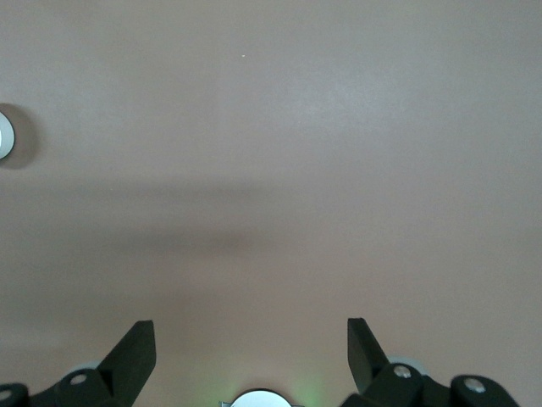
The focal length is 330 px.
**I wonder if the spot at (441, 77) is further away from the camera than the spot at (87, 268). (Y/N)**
N.

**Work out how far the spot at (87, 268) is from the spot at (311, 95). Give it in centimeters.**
56.4

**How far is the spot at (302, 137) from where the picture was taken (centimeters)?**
59.9

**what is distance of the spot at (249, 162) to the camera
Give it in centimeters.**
61.2

